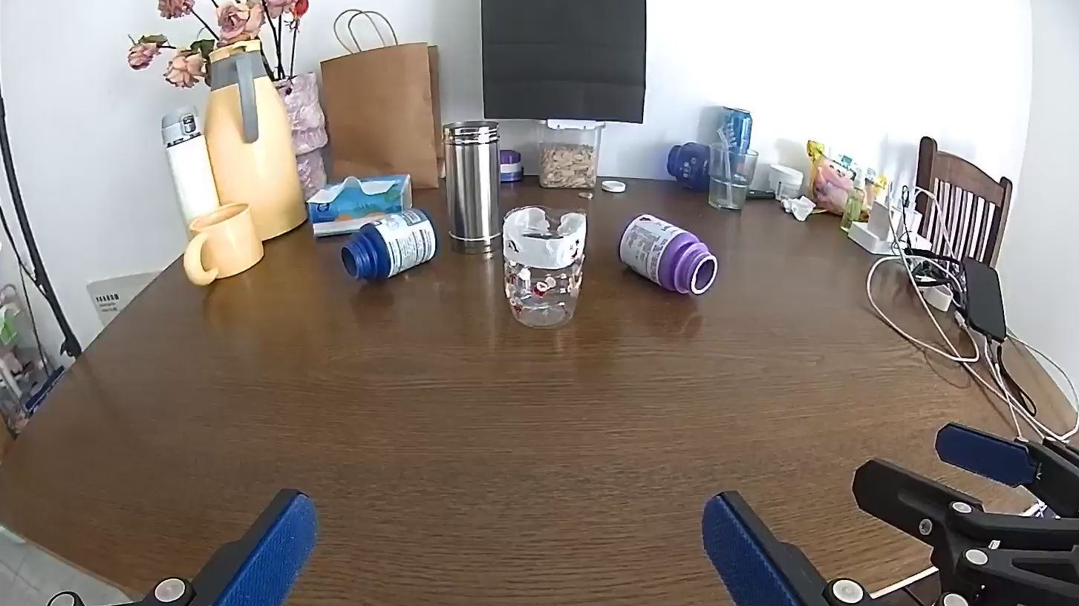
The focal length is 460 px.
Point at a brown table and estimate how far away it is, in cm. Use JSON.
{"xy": [482, 423], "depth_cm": 30.1}
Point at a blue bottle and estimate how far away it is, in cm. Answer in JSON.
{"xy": [393, 249], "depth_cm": 43.4}
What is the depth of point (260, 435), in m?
0.290
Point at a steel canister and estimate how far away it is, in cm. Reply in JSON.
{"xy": [472, 186], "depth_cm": 46.9}
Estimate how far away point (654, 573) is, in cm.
21.1
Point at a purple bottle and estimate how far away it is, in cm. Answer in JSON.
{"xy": [667, 253], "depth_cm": 40.1}
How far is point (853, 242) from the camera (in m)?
0.595
